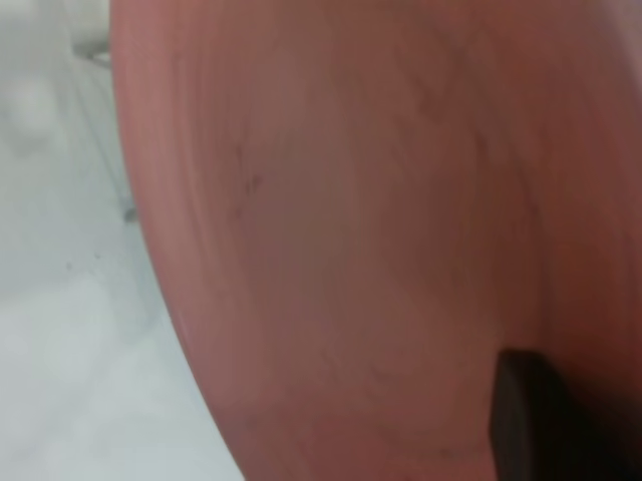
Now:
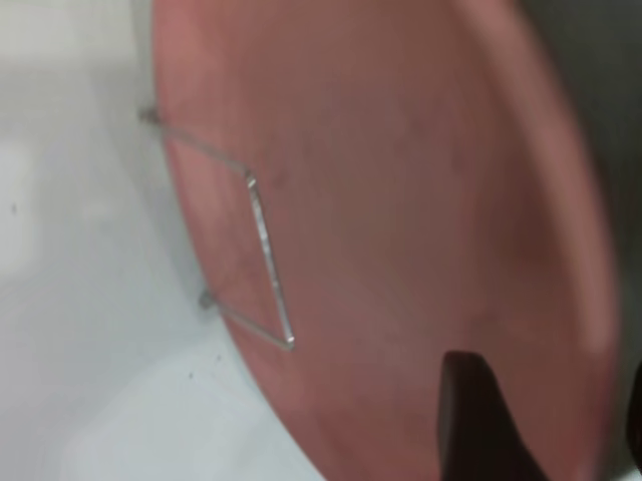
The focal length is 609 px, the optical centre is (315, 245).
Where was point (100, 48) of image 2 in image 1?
out of view
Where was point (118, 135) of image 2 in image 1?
[28, 30]
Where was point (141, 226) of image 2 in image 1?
[38, 120]
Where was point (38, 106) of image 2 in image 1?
out of view
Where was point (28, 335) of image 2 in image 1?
out of view
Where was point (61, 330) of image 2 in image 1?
out of view
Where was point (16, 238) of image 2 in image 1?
out of view
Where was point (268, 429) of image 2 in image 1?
[136, 334]
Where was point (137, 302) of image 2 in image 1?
[25, 191]
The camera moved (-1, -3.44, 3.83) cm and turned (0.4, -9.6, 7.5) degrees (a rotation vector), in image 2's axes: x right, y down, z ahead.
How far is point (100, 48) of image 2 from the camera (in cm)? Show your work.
In image 1: out of view, so can't triangulate
Estimated depth: about 24.8 cm
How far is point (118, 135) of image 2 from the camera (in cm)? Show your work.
In image 1: (28, 30)
Lens distortion: small
Corrected for the turn = (28, 30) rotated by (-0.4, 9.6, -7.5) degrees = (122, 79)
Shift in y = 79 - 135 = -56 px
Pixels from centre = 79 - 245 = -166 px
Depth = (focal length * move down - pixels from centre * move ahead) / shift = (609 * (-3.44) - (-166) * 3.83) / (-56) = (-2094.96 - (-635.78)) / (-56) = -1459.18 / (-56) = 26.1 cm
